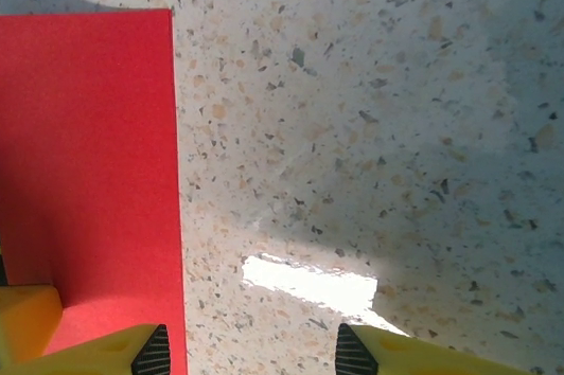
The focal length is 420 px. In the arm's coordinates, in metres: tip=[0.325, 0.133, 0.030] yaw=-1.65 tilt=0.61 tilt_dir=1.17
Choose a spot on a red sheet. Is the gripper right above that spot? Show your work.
Red sheet: pixel (71, 91)
Where the gripper would land: (301, 298)
Error right in the image ≈ -0.082 m
Error up in the image ≈ 0.055 m
Image right, in the arm's axes = (cos(yaw), sin(yaw)) = (cos(-1.65), sin(-1.65)) = (-0.079, -0.997)
Image up, in the arm's axes = (-sin(yaw), cos(yaw)) = (0.997, -0.079)
Move = error right × image right + error up × image up = -0.082 × (-0.079, -0.997) + 0.055 × (0.997, -0.079) = (0.061, 0.077) m
Goal = tip + move = (0.325, 0.133) + (0.061, 0.077) = (0.386, 0.210) m
Length of the move = √(0.061² + 0.077²) = 0.098 m
Lined up (within 0.02 m)? 0.098 ≥ 0.02, so no
